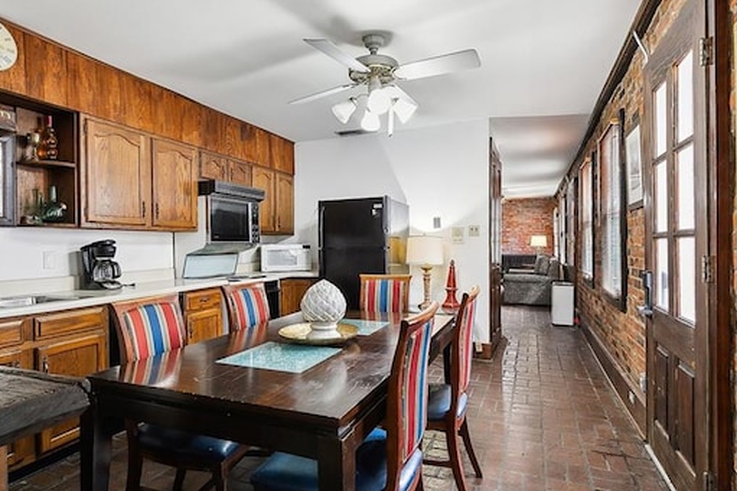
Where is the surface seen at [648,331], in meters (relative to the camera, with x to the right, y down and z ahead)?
(1.58, 0.48, 2.71)

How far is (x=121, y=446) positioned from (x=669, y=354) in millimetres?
3127

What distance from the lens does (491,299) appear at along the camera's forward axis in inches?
194

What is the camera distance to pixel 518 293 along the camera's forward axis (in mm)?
8973

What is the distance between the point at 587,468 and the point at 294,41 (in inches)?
118

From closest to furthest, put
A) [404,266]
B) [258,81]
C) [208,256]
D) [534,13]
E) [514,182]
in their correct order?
[534,13] < [258,81] < [208,256] < [404,266] < [514,182]

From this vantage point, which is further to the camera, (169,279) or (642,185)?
(169,279)

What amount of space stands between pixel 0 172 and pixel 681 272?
12.6ft

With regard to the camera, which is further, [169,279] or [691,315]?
[169,279]

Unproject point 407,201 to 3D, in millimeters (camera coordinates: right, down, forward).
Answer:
(424, -497, 5194)

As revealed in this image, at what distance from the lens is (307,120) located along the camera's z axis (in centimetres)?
473

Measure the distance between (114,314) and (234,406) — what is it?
86 cm

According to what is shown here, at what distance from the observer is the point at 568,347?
17.6ft

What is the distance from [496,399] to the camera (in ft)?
11.9

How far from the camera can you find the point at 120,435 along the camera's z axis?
3.06 m

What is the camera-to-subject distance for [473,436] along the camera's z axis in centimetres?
295

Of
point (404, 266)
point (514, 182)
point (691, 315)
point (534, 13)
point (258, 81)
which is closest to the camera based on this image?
point (691, 315)

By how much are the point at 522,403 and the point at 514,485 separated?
47.9 inches

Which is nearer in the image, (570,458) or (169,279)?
(570,458)

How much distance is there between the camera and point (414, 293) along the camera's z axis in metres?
5.17

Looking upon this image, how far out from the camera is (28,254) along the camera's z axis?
302 cm

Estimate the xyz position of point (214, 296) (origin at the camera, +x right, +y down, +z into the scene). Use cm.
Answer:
(-134, 44, 395)

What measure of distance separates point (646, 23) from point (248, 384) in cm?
288
